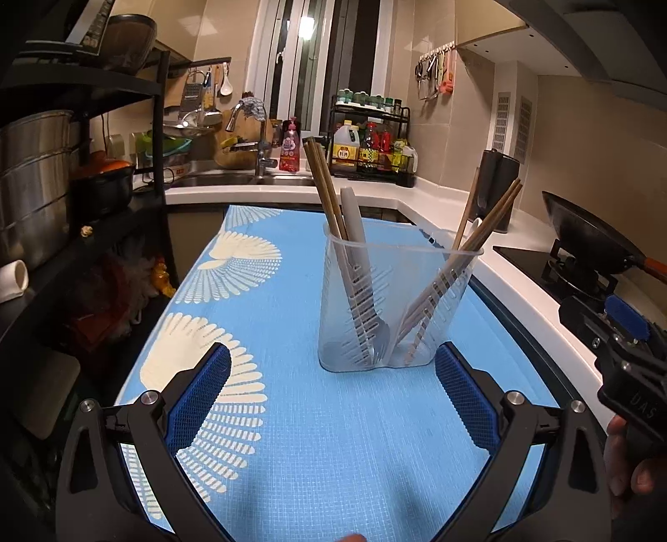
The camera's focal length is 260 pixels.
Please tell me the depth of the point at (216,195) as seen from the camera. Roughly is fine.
~74 cm
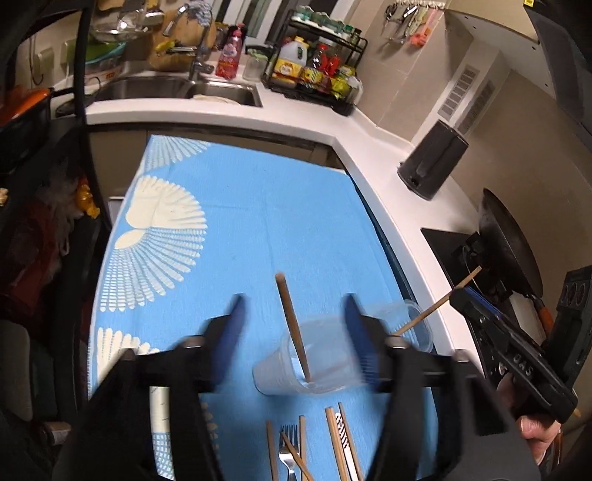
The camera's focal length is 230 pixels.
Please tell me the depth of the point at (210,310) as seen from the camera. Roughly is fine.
~28 cm
